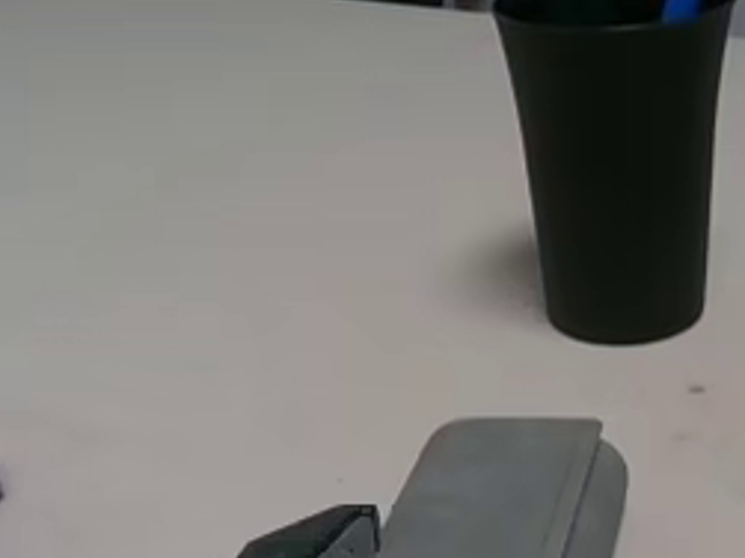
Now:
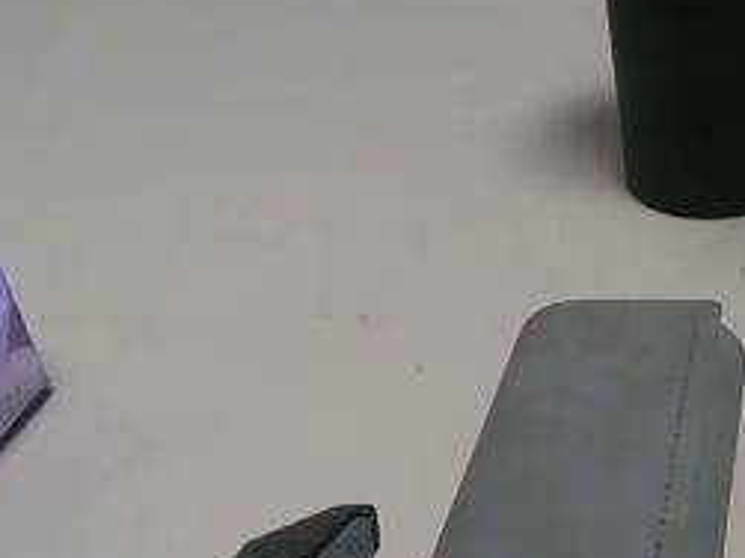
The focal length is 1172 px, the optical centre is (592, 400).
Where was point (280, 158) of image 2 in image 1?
[235, 286]
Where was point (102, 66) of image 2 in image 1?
[81, 198]
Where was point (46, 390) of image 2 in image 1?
out of view
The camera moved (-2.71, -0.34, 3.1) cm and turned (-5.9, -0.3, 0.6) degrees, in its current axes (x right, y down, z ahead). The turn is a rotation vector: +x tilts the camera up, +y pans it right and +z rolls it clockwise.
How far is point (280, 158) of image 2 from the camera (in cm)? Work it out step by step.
In image 1: (235, 286)
Lens distortion: small
Without the rotation = (235, 286) rotated by (5.9, 0.3, -0.6) degrees = (234, 167)
Disparity in x = 234 - 280 = -46 px
Pixels from centre = 234 - 592 = -358 px
Depth = (focal length × move right - pixels from centre × move ahead) / disparity = (1172 × (-2.71) - (-358) × 3.1) / (-46) = (-3176.12 - (-1109.8)) / (-46) = -2066.32 / (-46) = 44.9 cm
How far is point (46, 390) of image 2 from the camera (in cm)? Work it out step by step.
In image 1: out of view, so can't triangulate
Estimated depth ≈ 32.9 cm
